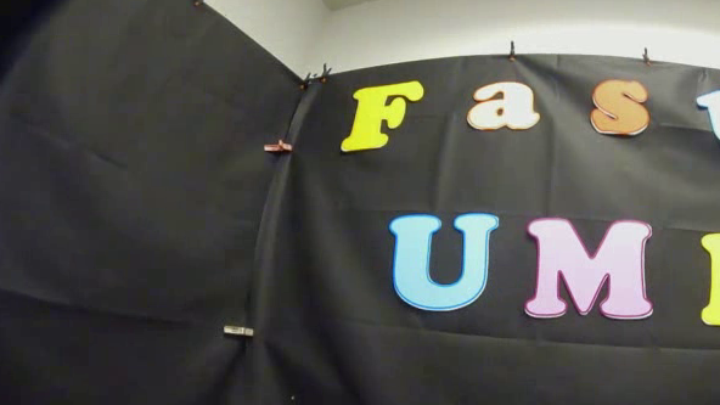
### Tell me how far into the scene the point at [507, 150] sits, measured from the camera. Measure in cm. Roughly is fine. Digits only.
125

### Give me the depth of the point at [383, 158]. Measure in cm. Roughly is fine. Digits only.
142

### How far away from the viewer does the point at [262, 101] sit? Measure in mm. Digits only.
1676

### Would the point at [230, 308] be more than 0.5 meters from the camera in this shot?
yes

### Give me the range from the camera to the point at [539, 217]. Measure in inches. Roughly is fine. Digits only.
42

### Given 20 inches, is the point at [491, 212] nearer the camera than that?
no

